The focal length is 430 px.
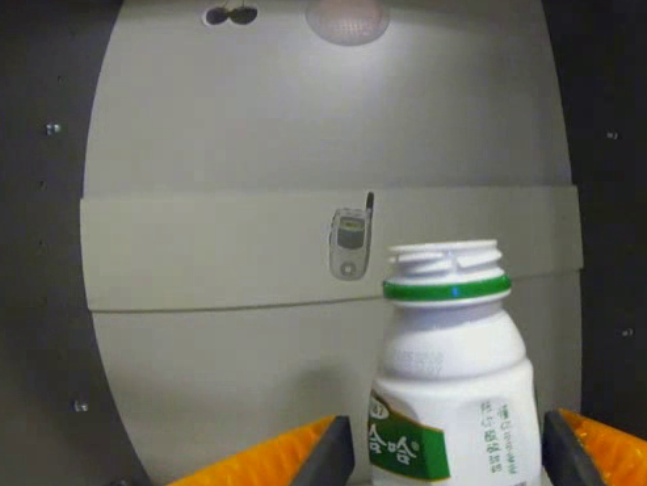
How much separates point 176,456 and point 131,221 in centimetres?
18.2

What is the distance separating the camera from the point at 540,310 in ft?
0.936

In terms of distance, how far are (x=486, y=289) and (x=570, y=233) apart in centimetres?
22.9

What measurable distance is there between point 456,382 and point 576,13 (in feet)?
1.114

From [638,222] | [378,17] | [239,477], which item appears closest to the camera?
[239,477]

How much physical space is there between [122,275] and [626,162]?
1.149 feet

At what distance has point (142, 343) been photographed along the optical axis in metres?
0.252

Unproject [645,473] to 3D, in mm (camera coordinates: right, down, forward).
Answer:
(80, 77, 74)

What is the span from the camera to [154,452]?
9.93 inches

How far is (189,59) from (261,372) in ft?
0.787

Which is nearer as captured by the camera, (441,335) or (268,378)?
(441,335)

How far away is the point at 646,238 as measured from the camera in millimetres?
219

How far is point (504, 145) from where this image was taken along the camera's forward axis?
286mm

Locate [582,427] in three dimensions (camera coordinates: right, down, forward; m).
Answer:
(0.083, 0.076, 0.112)

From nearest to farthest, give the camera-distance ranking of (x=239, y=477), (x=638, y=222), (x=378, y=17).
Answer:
(x=239, y=477), (x=638, y=222), (x=378, y=17)

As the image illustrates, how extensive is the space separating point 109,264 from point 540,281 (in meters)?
0.306

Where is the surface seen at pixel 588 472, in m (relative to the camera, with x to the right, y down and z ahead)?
(0.067, 0.077, 0.085)

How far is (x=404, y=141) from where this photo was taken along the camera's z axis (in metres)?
0.276

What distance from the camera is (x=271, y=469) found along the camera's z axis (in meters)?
0.114

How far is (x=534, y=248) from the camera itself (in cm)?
28.3

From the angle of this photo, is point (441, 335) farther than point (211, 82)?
No

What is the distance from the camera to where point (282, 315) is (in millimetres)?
262
